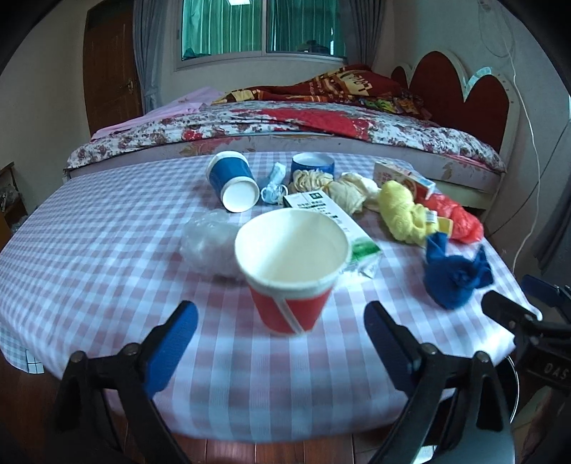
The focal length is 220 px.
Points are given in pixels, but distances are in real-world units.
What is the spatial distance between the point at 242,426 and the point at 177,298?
0.13 m

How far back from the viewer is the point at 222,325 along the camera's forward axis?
0.555 ft

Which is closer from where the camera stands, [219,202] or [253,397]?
[253,397]

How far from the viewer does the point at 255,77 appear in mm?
1507

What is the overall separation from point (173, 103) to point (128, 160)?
1.05 meters

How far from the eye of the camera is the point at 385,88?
1016mm

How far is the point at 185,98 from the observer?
130.4 centimetres

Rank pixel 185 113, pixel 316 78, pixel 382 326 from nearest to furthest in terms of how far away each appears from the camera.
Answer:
1. pixel 382 326
2. pixel 185 113
3. pixel 316 78

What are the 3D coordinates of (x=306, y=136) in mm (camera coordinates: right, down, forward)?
(74, -292, 547)

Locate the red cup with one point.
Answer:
[291, 275]

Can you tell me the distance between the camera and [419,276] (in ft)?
0.66

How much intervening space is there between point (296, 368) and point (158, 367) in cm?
10.4

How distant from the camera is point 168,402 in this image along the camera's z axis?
113 mm

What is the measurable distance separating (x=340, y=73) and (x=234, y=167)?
64.12 inches

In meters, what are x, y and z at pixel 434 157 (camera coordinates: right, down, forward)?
(0.529, -0.293, 0.564)

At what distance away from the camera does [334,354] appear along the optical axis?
148 millimetres

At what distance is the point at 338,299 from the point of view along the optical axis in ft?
0.62

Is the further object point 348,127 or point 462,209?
point 348,127
